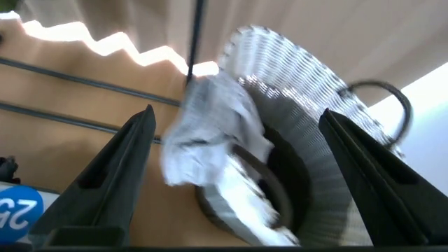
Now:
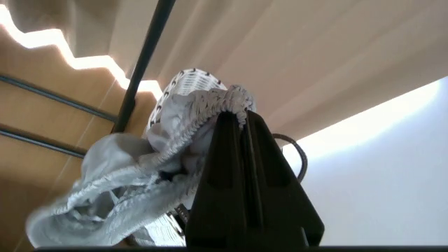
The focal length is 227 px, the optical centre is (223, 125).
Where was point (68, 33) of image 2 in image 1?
[131, 33]
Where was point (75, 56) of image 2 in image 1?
[139, 52]
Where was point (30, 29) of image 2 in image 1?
[101, 37]
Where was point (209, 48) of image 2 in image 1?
[264, 11]
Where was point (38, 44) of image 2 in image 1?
[109, 48]
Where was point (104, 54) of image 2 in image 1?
[163, 44]
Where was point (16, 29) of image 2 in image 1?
[91, 39]
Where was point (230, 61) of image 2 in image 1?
[290, 21]
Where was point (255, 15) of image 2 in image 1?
out of view
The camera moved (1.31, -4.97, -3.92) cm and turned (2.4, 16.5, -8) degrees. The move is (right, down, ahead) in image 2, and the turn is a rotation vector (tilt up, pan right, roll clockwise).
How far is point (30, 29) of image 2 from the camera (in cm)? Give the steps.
Same point in image 1: (101, 37)
Lens distortion: small
Corrected for the turn = (101, 37) rotated by (-2.4, -16.5, 8) degrees = (19, 5)
Disparity in y = 5 - 29 = -24 px
Pixels from centre = 5 - 125 = -120 px
Depth = (focal length × move down - pixels from centre × move ahead) / disparity = (227 × (-4.97) - (-120) × (-3.92)) / (-24) = (-1128.19 - 470.4) / (-24) = -1598.59 / (-24) = 66.6 cm
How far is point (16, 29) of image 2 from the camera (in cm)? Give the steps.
Same point in image 1: (91, 39)
Lens distortion: small
Corrected for the turn = (91, 39) rotated by (-2.4, -16.5, 8) degrees = (4, 4)
Disparity in y = 4 - 29 = -25 px
Pixels from centre = 4 - 125 = -121 px
Depth = (focal length × move down - pixels from centre × move ahead) / disparity = (227 × (-4.97) - (-121) × (-3.92)) / (-25) = (-1128.19 - 474.32) / (-25) = -1602.51 / (-25) = 64.1 cm
